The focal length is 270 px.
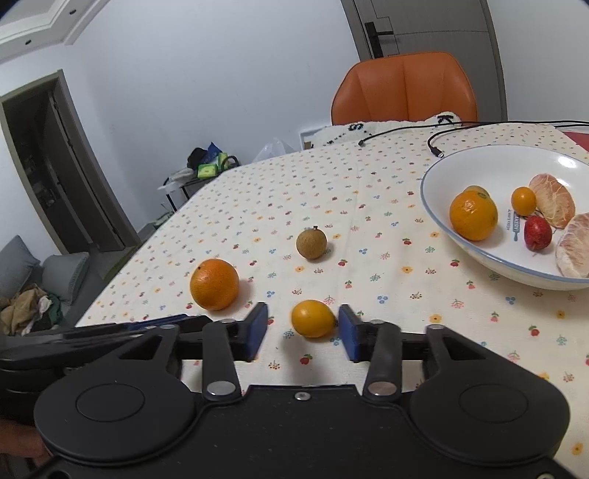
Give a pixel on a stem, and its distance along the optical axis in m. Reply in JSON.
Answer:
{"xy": [316, 227], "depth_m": 0.230}

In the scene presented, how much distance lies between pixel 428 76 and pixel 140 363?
0.890 meters

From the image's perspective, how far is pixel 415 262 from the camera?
192 mm

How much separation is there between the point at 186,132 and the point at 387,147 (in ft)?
6.171

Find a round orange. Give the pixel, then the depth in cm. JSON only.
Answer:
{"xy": [473, 215], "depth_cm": 16.2}

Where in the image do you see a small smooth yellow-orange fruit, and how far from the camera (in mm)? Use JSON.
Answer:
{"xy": [313, 319], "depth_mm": 157}

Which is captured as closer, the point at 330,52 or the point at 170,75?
the point at 330,52

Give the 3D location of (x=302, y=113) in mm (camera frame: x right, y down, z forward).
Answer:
(1, -814, 1592)

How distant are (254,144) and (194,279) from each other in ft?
5.758

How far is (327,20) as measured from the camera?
1191mm

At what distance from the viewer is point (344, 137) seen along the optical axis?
758mm

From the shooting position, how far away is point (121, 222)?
2.285m

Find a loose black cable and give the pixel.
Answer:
(433, 149)

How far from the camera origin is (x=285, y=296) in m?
0.206

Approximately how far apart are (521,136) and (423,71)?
0.482 metres

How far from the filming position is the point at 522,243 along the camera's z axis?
159 millimetres

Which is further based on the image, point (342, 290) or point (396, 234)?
point (396, 234)

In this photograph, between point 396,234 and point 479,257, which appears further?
point 396,234

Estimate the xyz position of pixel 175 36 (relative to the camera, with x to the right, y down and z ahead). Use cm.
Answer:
(-89.6, -145.8, 136.7)

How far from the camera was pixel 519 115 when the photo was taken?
1.044m

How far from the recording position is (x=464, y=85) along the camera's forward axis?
0.553m
